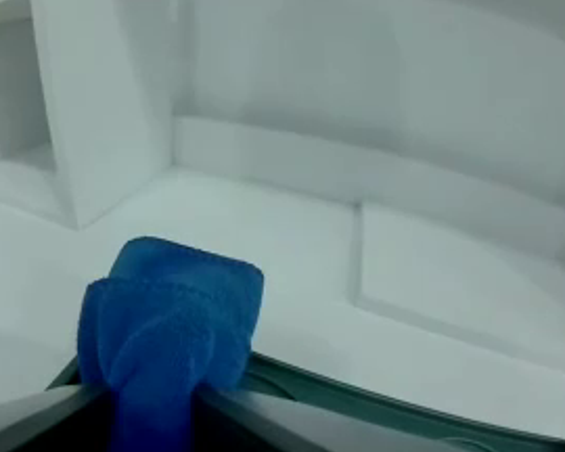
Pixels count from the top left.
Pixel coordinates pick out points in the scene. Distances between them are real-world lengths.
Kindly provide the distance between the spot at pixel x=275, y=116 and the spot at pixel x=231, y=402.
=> 423 mm.
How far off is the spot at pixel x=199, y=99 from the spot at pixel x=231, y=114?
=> 56 mm.
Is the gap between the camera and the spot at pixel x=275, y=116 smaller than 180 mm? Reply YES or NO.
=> NO.
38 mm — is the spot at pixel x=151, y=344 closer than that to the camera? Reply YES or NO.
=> NO.
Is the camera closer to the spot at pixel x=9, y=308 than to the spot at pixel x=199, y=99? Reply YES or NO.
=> YES.
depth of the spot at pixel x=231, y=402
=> 89 mm.
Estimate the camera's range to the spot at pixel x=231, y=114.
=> 464 mm.
